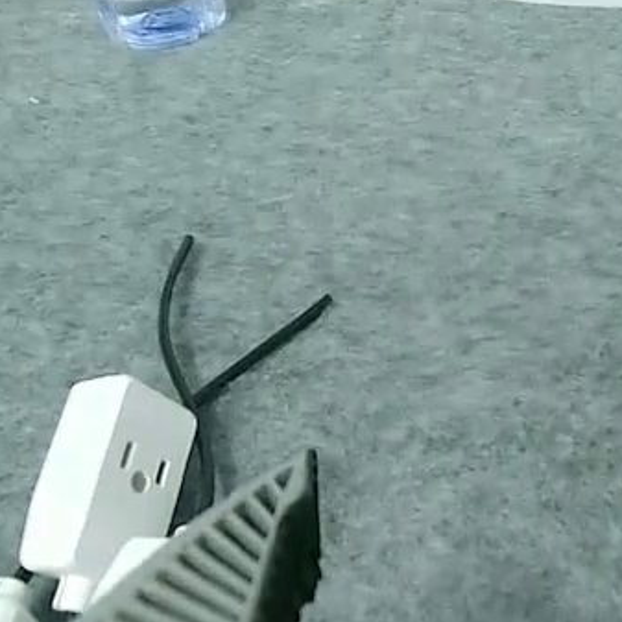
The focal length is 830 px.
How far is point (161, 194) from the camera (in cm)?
32.9
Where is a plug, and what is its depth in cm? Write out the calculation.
Location: (106, 491)
Edge pixels: (66, 609), (143, 386)
Size in pixels = sqrt((143 - 66)^2 + (609 - 386)^2) = 236 px
Actual size ≈ 5.6 cm
Depth = focal length * actual size / size in pixels = 830 * 5.6 / 236 = 19.7 cm
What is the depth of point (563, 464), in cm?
23.7
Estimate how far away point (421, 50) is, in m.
0.40
